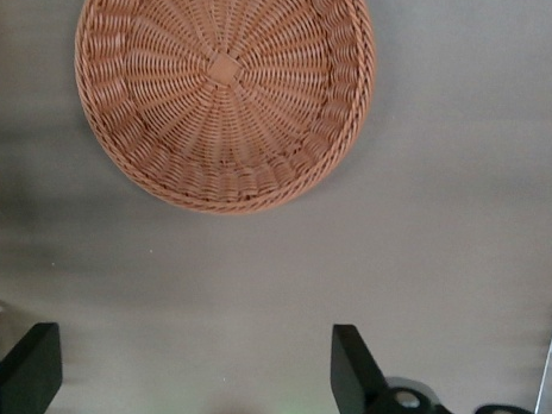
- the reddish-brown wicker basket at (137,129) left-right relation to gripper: left
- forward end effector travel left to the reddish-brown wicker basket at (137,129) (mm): 367
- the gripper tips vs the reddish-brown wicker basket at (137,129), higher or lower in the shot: lower
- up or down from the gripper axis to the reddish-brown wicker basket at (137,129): up
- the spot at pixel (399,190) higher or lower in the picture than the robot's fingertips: higher
